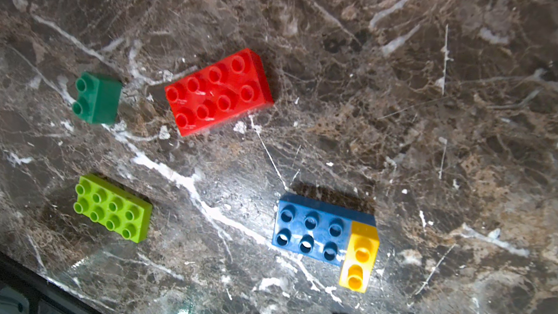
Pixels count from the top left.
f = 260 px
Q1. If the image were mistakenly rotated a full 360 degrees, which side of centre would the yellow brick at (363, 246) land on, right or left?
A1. right

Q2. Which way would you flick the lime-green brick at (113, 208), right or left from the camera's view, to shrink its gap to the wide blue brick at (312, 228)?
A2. right

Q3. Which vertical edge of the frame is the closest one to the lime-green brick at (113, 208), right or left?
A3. left

